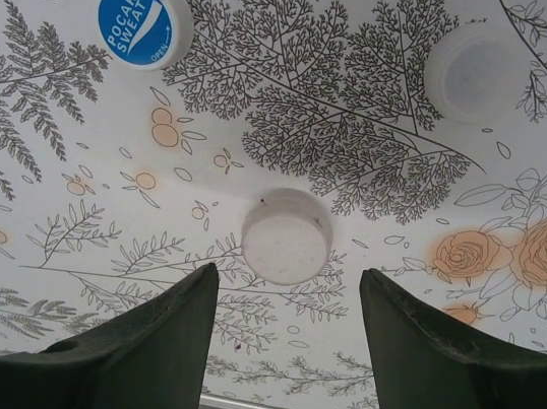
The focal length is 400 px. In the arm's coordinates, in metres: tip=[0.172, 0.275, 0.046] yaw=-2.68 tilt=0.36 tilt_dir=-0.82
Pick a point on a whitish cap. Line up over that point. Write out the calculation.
Whitish cap: at (287, 235)
Where the gripper would land: (294, 238)
Gap right in the picture ≈ -0.003 m
Gap up in the picture ≈ 0.000 m
Picture right, in the arm's axes = (cos(yaw), sin(yaw)) = (cos(-2.68), sin(-2.68)) = (-0.895, -0.445)
Picture up, in the arm's axes = (-sin(yaw), cos(yaw)) = (0.445, -0.895)
Move = gap right * picture right + gap up * picture up = -0.003 * (-0.895, -0.445) + 0.000 * (0.445, -0.895) = (0.003, 0.001) m
Goal = tip + move = (0.172, 0.275) + (0.003, 0.001) = (0.175, 0.276) m
Distance to move = sqrt(0.003^2 + 0.001^2) = 0.003 m
Lined up to begin with (within 0.02 m)? 0.003 < 0.02, so yes
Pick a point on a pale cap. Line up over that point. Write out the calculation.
Pale cap: at (473, 73)
Where the gripper would land: (294, 238)
Gap right in the picture ≈ 0.063 m
Gap up in the picture ≈ 0.067 m
Picture right, in the arm's axes = (cos(yaw), sin(yaw)) = (cos(-2.68), sin(-2.68)) = (-0.895, -0.445)
Picture up, in the arm's axes = (-sin(yaw), cos(yaw)) = (0.445, -0.895)
Move = gap right * picture right + gap up * picture up = 0.063 * (-0.895, -0.445) + 0.067 * (0.445, -0.895) = (-0.027, -0.088) m
Goal = tip + move = (0.172, 0.275) + (-0.027, -0.088) = (0.145, 0.187) m
Distance to move = sqrt((-0.027)^2 + (-0.088)^2) = 0.092 m
Lined up to begin with (within 0.02 m)? 0.092 >= 0.02, so no
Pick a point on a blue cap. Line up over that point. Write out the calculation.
Blue cap: at (136, 23)
Where the gripper would land: (294, 238)
Gap right in the picture ≈ -0.052 m
Gap up in the picture ≈ 0.083 m
Picture right, in the arm's axes = (cos(yaw), sin(yaw)) = (cos(-2.68), sin(-2.68)) = (-0.895, -0.445)
Picture up, in the arm's axes = (-sin(yaw), cos(yaw)) = (0.445, -0.895)
Move = gap right * picture right + gap up * picture up = -0.052 * (-0.895, -0.445) + 0.083 * (0.445, -0.895) = (0.083, -0.051) m
Goal = tip + move = (0.172, 0.275) + (0.083, -0.051) = (0.255, 0.224) m
Distance to move = sqrt(0.083^2 + (-0.051)^2) = 0.097 m
Lined up to begin with (within 0.02 m)? 0.097 >= 0.02, so no
